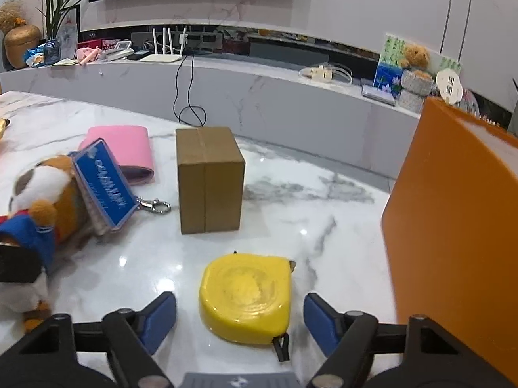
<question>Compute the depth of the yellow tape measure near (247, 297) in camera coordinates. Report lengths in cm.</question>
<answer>About 15.1 cm.</answer>
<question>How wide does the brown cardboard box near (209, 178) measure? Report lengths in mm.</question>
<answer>About 42 mm.</answer>
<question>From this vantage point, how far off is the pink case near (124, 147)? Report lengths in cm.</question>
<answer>About 26.5 cm.</answer>
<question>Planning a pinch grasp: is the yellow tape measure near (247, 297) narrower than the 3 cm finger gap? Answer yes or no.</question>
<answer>No.</answer>
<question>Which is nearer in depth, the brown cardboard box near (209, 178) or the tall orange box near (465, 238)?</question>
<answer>The tall orange box.</answer>
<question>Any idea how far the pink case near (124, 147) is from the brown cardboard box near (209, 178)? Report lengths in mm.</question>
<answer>About 131 mm.</answer>
